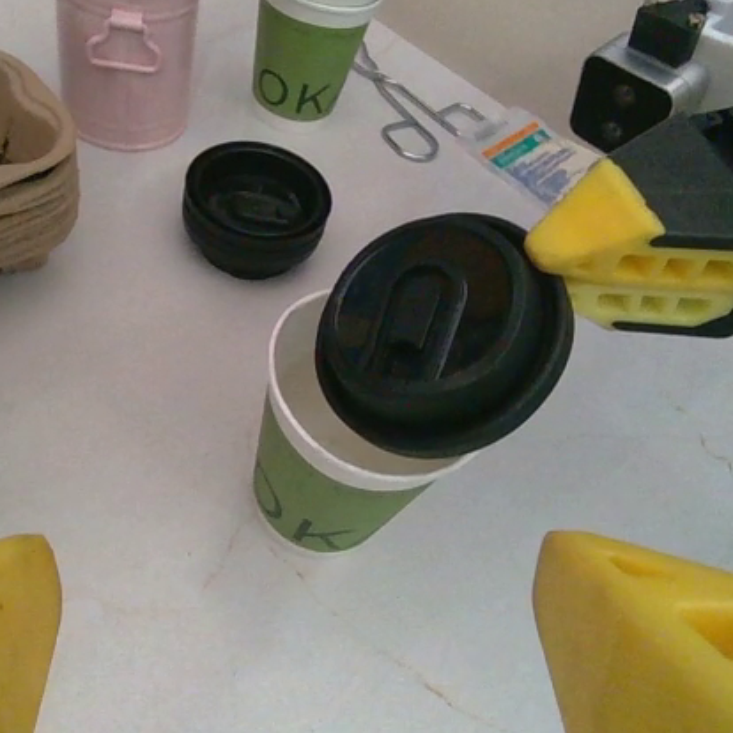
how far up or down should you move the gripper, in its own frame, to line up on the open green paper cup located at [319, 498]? You'd move 10.7 cm down.
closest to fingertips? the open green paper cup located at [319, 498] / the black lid That's the black lid.
